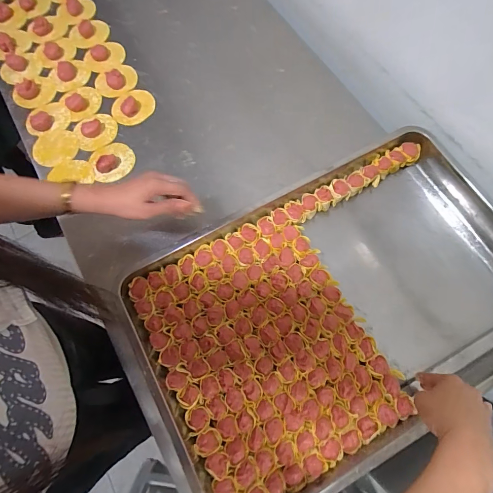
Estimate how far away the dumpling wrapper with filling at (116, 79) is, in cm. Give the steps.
Endpoints: (96, 90), (137, 74)
Real span ≈ 8.9 cm
Span in pixels = √((137 − 96)² + (90 − 74)²) = 44 px
Focal length ≈ 330 px
Depth = focal length × real span / span in pixels = 330 × 8.9 / 44 = 66.8 cm
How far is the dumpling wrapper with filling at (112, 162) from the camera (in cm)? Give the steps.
Endpoints: (88, 160), (136, 160)
Real span ≈ 8.7 cm
Span in pixels = 136 − 88 = 48 px
Depth = focal length × real span / span in pixels = 330 × 8.7 / 48 = 59.8 cm
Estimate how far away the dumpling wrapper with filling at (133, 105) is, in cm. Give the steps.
Endpoints: (111, 107), (155, 107)
Real span ≈ 8.8 cm
Span in pixels = 155 − 111 = 44 px
Depth = focal length × real span / span in pixels = 330 × 8.8 / 44 = 66.0 cm
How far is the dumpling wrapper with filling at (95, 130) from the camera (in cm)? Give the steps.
Endpoints: (77, 141), (116, 122)
Real span ≈ 8.3 cm
Span in pixels = √((116 − 77)² + (141 − 122)²) = 43 px
Depth = focal length × real span / span in pixels = 330 × 8.3 / 43 = 63.7 cm
